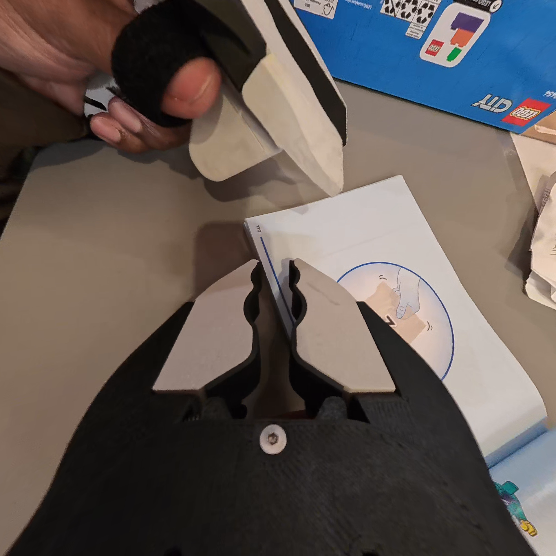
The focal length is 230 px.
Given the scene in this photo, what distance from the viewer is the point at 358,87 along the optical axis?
0.200 meters

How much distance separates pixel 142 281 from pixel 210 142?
0.092m

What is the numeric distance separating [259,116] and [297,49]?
0.073 metres

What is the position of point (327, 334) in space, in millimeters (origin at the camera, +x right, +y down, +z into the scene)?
(17, 19, 80)

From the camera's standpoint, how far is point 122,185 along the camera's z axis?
0.158 metres

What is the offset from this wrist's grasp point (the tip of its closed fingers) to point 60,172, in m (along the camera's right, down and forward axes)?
(-0.144, -0.062, 0.011)

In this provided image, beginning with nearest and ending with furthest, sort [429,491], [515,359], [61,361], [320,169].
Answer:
[429,491] < [320,169] < [61,361] < [515,359]

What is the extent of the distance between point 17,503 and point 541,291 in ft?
1.108

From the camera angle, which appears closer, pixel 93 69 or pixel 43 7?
pixel 43 7

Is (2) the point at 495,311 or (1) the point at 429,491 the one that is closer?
(1) the point at 429,491

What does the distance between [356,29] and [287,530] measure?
25.5 cm

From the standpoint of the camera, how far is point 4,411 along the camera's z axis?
121 millimetres

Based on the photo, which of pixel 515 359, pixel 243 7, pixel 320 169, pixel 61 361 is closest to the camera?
pixel 243 7

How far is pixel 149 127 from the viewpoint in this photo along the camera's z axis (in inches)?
5.08

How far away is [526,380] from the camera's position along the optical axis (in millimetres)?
151

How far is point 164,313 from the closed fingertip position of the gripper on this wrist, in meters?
0.074

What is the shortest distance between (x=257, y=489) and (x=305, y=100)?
0.358 feet

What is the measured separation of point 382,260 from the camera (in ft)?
0.535

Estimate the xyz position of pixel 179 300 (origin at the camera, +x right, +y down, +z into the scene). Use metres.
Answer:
(-0.061, 0.014, 0.144)

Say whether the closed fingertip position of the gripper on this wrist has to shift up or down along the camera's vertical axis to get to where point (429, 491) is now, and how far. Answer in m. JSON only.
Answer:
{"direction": "down", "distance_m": 0.048}

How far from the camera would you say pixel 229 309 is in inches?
3.59

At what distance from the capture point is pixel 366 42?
0.552 feet

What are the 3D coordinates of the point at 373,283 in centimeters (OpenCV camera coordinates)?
(6.5, 0.4, 15.8)

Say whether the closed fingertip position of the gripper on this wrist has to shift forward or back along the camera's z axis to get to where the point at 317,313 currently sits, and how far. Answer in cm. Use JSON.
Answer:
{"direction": "back", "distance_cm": 5.5}

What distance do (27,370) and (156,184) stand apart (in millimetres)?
130

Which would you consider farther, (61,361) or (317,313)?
(61,361)

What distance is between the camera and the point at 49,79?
0.106 m
